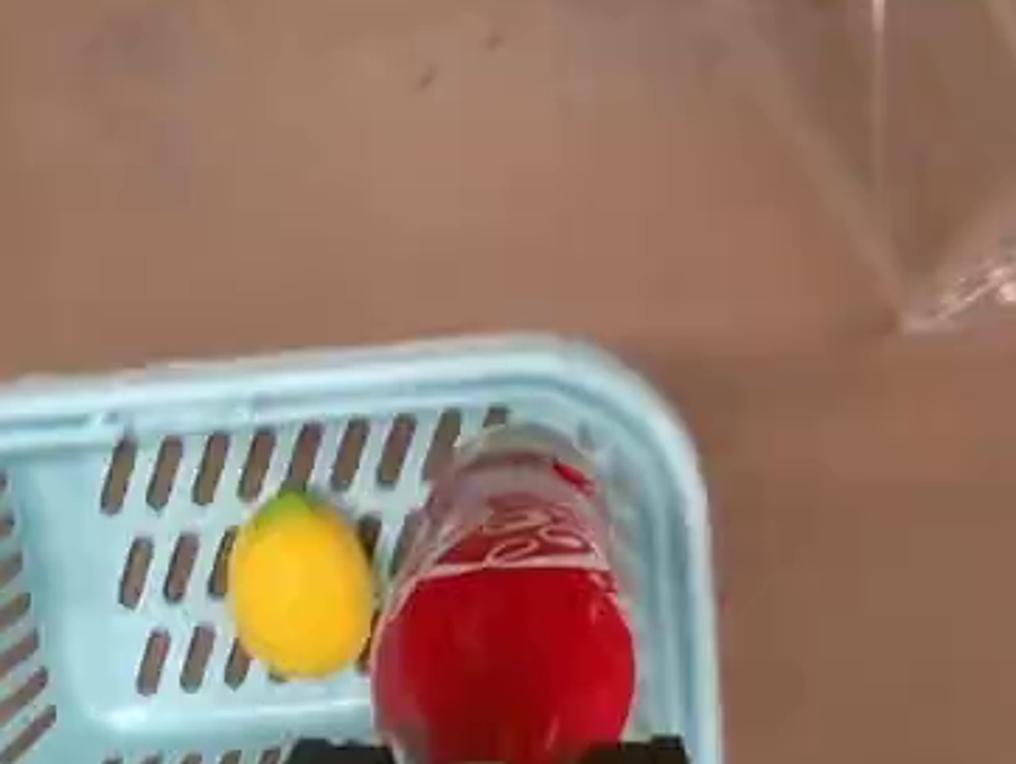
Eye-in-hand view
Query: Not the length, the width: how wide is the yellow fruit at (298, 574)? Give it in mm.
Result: 63
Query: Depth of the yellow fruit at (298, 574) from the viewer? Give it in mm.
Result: 469
